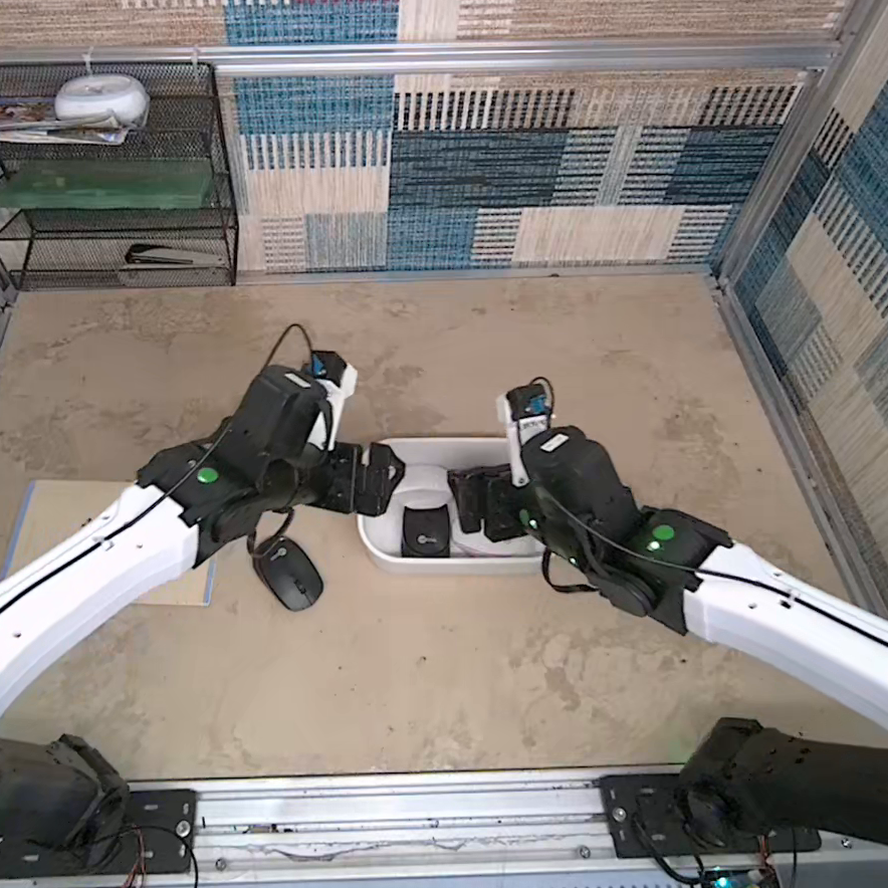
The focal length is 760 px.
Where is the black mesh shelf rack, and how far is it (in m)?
(106, 173), 1.100 m
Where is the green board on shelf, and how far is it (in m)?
(100, 185), 0.986 m
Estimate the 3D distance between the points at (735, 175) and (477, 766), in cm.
89.2
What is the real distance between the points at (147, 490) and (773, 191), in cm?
102.4
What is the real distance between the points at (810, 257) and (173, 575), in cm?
97.4
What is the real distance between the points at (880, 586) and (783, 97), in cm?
64.5
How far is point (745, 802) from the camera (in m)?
0.627
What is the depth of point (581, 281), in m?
1.222
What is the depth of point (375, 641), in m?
0.873
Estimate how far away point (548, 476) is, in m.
0.615
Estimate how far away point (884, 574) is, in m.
0.933
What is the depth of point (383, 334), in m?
1.160
